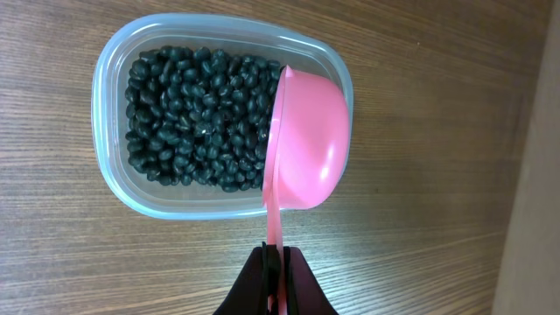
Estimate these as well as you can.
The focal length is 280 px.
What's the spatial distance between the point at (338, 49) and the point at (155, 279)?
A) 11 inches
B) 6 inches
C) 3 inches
A) 11 inches
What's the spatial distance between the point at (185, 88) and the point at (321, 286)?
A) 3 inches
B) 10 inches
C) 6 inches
B) 10 inches
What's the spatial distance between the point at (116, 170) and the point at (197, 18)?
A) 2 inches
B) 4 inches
B) 4 inches
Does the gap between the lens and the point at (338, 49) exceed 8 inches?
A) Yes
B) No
A) Yes
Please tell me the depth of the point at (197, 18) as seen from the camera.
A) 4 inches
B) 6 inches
B) 6 inches
